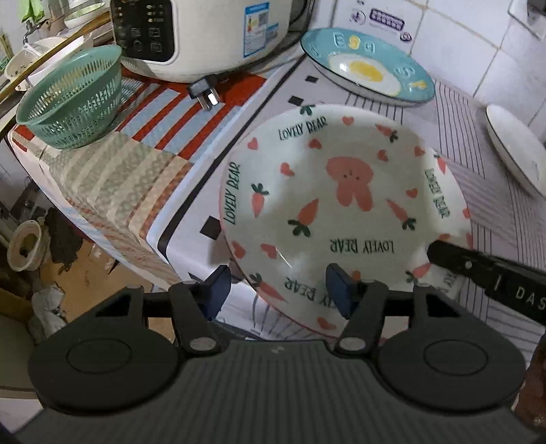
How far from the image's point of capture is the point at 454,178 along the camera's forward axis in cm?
18.5

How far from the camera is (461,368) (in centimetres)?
4.1

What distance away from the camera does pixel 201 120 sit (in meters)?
0.247

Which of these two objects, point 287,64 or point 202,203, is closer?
point 202,203

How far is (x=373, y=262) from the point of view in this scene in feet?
0.581

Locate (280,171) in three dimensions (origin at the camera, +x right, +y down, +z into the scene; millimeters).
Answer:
(6, -34, 210)

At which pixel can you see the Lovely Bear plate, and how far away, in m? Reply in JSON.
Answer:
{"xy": [345, 204], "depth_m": 0.200}

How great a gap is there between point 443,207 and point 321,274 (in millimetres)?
126

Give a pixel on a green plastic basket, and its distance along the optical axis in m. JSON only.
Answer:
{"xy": [71, 102], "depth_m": 0.163}

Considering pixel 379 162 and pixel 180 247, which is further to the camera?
pixel 379 162

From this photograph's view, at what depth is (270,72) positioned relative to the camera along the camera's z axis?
0.294 metres

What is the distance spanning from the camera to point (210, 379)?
47 mm

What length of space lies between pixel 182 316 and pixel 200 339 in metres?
0.014

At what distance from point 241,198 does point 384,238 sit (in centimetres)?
11.5

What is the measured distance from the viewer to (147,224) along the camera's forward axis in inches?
7.62

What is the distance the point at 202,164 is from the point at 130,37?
0.196 m

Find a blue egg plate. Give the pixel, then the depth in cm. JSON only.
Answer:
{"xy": [367, 67], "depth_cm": 32.1}

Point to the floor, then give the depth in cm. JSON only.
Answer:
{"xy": [85, 273], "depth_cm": 92.4}

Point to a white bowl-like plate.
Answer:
(515, 150)

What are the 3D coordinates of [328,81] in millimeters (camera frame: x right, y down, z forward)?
(71, -167, 290)

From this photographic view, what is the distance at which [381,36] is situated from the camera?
0.345m

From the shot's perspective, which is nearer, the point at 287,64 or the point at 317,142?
the point at 317,142

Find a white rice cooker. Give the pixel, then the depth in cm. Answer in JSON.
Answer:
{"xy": [204, 30], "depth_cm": 20.5}
